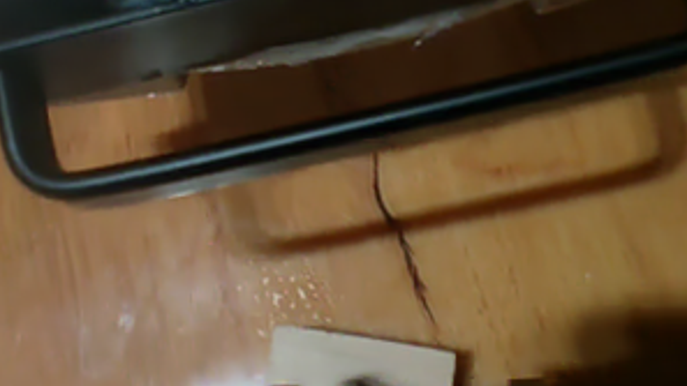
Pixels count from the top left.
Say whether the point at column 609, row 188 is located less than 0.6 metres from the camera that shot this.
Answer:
yes
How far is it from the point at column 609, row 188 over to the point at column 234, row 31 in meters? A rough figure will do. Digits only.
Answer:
0.18
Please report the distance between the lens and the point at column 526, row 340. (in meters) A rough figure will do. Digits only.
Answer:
0.34
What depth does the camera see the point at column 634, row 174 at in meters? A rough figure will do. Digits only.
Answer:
0.34
